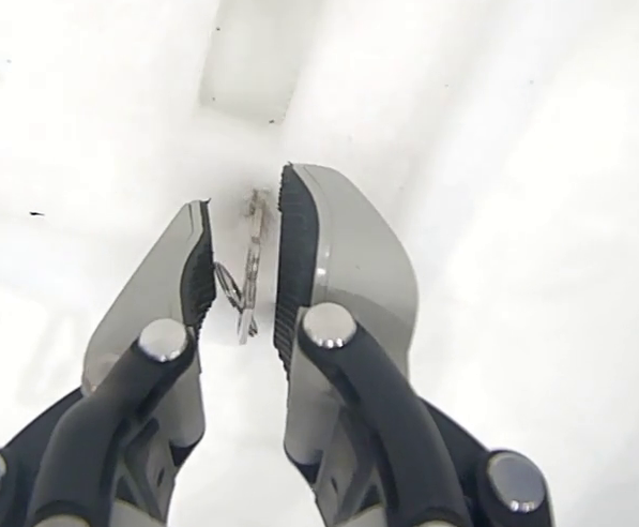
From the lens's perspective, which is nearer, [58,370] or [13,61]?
[13,61]

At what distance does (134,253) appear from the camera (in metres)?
0.156

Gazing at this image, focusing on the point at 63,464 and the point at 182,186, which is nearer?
the point at 63,464

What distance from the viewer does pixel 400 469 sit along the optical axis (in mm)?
72

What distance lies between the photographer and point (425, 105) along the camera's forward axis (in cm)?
13.1

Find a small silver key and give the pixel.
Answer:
(248,271)

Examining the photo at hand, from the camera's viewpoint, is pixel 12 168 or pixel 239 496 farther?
pixel 239 496

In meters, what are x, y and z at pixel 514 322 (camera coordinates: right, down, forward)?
(0.075, 0.023, 0.210)

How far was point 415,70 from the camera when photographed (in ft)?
0.416

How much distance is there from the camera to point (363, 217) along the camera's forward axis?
103 mm

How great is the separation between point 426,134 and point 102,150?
0.293 ft

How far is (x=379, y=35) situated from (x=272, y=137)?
38 mm

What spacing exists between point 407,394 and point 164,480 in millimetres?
42

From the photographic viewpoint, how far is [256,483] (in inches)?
9.53

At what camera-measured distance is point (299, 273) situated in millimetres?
102

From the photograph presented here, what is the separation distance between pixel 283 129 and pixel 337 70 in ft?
0.069

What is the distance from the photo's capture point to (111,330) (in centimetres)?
9.1

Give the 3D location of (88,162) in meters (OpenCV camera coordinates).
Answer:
(-0.067, -0.029, 0.139)
